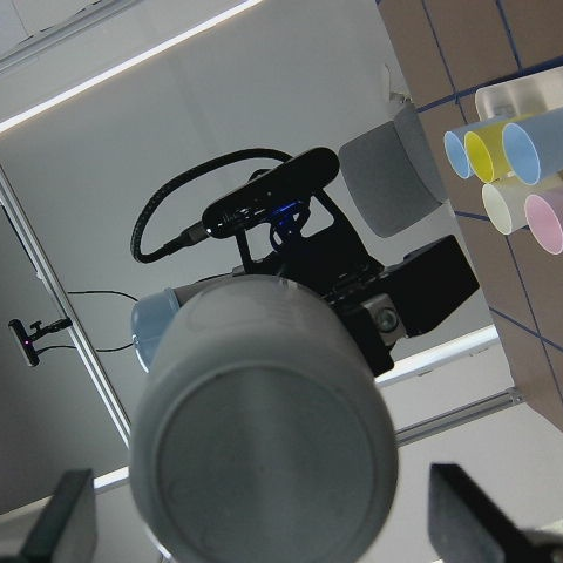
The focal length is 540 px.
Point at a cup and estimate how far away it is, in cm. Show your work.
Pixel: (548, 141)
Edge pixels: (543, 114), (560, 169)
Apparent size = √((560 − 543)² + (169 − 114)²) = 58 px
Physical size ≈ 6.3 cm
Depth = focal length × physical size / apparent size = 540 × 6.3 / 58 = 58.7 cm
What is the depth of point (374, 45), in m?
2.182
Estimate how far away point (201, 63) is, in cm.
224.4
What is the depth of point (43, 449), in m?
2.619
